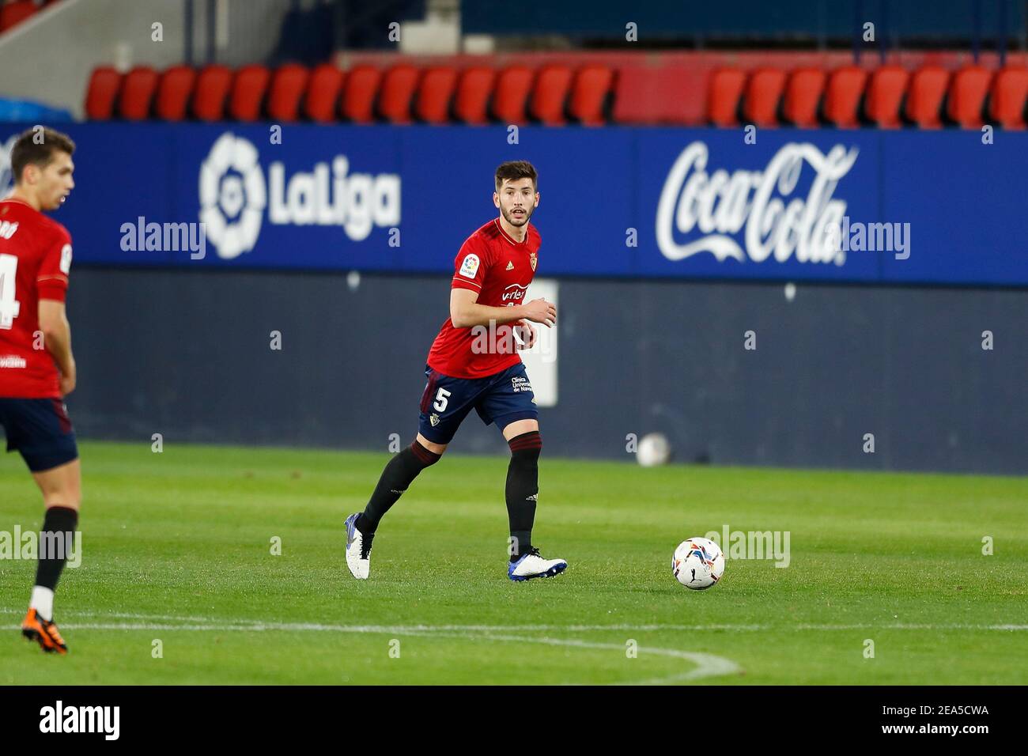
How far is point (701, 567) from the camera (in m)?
10.312
